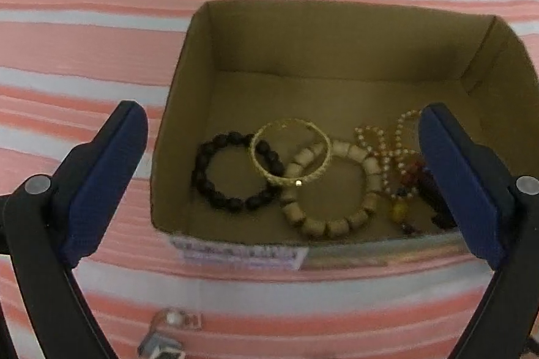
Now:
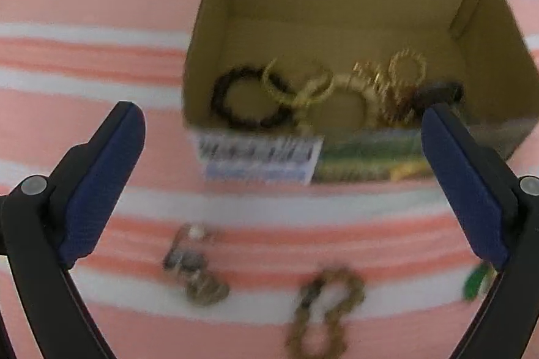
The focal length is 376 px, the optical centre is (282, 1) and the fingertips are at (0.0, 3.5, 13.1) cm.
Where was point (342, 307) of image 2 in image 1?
out of view
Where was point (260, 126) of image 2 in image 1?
[246, 207]
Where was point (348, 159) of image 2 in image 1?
[340, 256]
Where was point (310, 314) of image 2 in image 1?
out of view
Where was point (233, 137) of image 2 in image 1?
[207, 240]
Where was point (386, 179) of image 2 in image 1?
[383, 266]
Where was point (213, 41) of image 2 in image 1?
[194, 104]
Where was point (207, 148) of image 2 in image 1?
[179, 245]
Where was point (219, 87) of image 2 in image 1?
[201, 157]
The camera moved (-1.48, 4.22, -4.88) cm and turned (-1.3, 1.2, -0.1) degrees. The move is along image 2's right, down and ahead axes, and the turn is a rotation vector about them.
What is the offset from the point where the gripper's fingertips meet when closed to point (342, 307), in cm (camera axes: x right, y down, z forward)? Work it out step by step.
In image 1: out of view, so can't triangulate
Depth by eye ≈ 18.7 cm
Right of the camera ≈ 4.1 cm
Down from the camera ≈ 20.5 cm
From the fingertips = (right, down, depth) − fingertips = (4.1, 20.5, 18.7) − (0.0, 3.5, 13.1) = (4.1, 17.0, 5.6) cm
Between the fingers? no
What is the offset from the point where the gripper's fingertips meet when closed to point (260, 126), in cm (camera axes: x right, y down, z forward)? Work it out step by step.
In image 1: (246, 207)
Lens distortion: too large to triangulate
Depth by eye ≈ 30.1 cm
Right of the camera ≈ -1.8 cm
Down from the camera ≈ 10.4 cm
From the fingertips = (right, down, depth) − fingertips = (-1.8, 10.4, 30.1) − (0.0, 3.5, 13.1) = (-1.8, 6.9, 17.0) cm
Between the fingers? no
